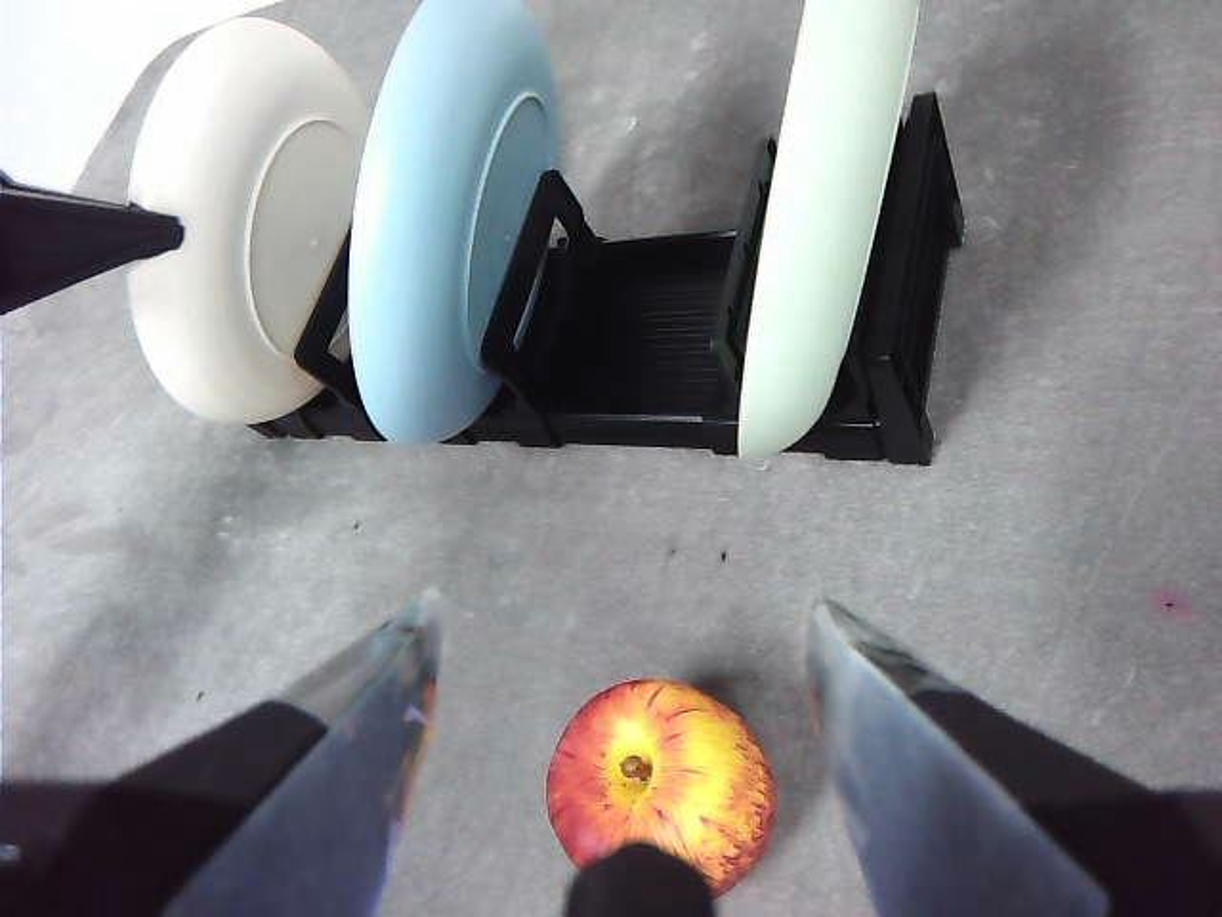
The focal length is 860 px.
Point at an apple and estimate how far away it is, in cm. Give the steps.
Position in the image: (659, 774)
Edge pixels: (553, 758), (775, 803)
Size in pixels = sqrt((775 - 553)**2 + (803 - 758)**2) = 227 px
Actual size ~ 7.4 cm
Distance = focal length * actual size / size in pixels = 860 * 7.4 / 227 = 28.0 cm
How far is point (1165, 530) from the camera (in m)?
0.295
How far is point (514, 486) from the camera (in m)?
0.434
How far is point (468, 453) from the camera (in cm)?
45.8
